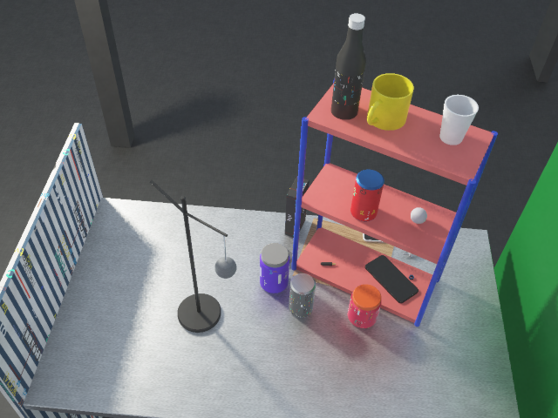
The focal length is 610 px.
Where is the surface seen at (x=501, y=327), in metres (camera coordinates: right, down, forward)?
(0.600, 0.321, 1.637)

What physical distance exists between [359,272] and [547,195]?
1.783ft

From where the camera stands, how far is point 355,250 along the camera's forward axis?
1.772m

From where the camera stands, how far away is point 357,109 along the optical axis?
4.335 ft

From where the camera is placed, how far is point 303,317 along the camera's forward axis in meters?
1.638

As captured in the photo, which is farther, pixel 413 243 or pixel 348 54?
pixel 413 243

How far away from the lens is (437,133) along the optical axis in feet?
4.269

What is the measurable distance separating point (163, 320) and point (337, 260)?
515 millimetres

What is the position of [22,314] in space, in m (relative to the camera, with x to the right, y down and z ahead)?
(-0.599, 0.247, 1.421)

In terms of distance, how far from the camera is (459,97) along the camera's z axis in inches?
49.21

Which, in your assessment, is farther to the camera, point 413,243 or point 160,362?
point 160,362

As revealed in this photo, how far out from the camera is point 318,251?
1767 millimetres

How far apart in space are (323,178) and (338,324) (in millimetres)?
396

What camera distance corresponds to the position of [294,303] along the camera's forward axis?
5.237 ft

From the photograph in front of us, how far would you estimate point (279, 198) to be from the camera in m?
2.798

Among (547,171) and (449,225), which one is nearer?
(449,225)

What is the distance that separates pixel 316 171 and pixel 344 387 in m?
1.536

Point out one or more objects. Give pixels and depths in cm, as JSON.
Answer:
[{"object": "mug", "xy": [387, 107], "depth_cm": 125.9}, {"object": "jar", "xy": [364, 306], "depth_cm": 155.1}, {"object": "bottle", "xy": [350, 71], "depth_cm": 122.7}, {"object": "cup", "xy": [454, 122], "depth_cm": 122.5}]
